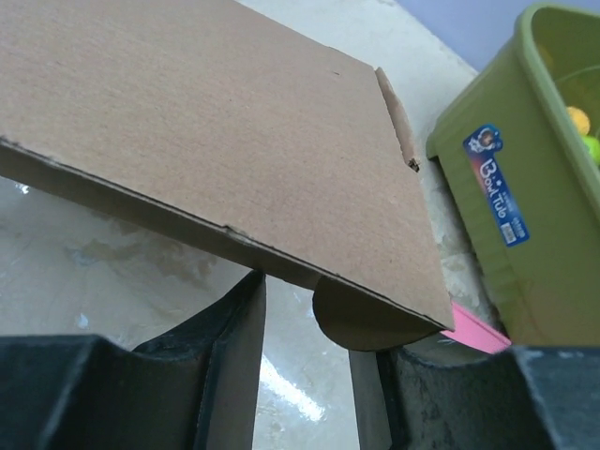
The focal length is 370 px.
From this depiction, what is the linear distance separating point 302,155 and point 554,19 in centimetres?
40.2

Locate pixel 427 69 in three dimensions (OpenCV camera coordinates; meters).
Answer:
(0.172, -0.229, 0.522)

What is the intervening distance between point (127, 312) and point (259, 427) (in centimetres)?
13.4

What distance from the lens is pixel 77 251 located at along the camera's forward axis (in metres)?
0.281

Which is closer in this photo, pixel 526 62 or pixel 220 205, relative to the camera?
pixel 220 205

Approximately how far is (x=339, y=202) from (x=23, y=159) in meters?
0.071

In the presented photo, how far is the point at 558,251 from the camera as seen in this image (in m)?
0.305

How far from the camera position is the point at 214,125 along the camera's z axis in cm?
10.3

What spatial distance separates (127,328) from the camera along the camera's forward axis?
0.903ft

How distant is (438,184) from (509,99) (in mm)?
134

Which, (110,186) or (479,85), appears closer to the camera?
(110,186)

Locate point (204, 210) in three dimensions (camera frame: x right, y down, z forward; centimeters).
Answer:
(-2.2, -0.4, 7.8)

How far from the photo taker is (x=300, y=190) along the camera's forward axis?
0.096m

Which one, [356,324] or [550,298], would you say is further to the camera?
[550,298]

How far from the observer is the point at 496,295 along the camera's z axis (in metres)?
0.378

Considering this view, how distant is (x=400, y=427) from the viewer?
6.3 cm

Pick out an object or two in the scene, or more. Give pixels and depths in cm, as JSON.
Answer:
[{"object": "green bin", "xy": [552, 262], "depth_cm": 31.2}]

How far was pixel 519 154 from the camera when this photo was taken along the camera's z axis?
12.83 inches
